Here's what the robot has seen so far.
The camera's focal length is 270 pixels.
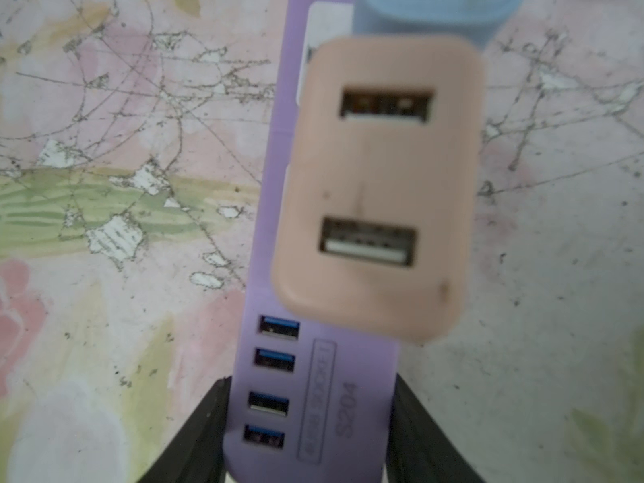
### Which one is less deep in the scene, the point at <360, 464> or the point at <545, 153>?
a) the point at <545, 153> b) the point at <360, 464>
b

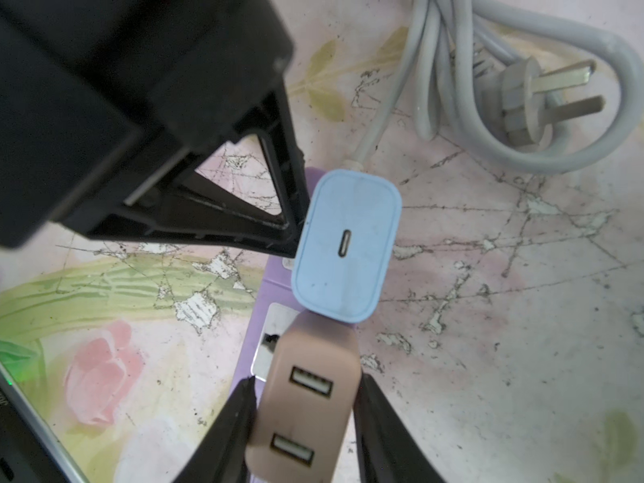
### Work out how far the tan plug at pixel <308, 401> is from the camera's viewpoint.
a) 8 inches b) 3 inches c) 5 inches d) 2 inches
b

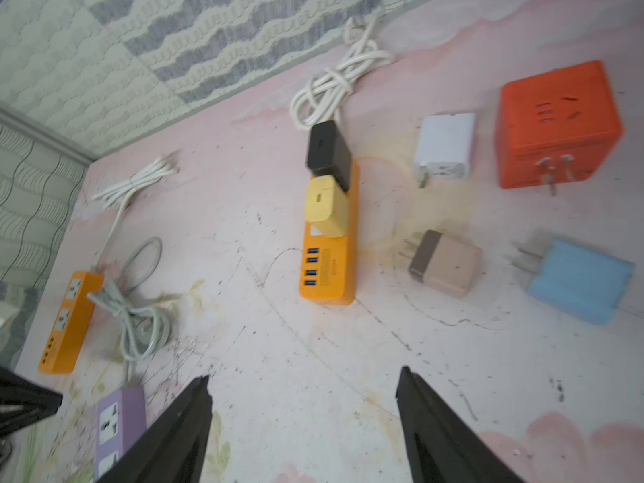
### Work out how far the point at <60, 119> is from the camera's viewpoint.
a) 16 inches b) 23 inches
b

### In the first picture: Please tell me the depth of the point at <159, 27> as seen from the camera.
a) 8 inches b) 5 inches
b

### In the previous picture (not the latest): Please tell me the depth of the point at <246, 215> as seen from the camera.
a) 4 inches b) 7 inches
a

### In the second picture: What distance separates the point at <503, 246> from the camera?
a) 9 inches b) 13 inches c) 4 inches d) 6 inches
d

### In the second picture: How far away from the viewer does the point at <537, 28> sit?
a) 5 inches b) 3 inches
a

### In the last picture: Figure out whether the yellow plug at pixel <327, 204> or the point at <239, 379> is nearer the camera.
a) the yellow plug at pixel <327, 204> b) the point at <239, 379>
a

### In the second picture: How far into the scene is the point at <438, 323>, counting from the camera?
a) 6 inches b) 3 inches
a

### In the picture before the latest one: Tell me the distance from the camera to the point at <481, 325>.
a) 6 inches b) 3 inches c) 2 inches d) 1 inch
a

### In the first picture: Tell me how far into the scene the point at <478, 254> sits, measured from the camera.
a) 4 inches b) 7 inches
a

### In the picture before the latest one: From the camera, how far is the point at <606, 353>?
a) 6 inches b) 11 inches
a

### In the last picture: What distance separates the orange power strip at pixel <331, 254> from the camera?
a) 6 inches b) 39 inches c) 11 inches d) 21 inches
c

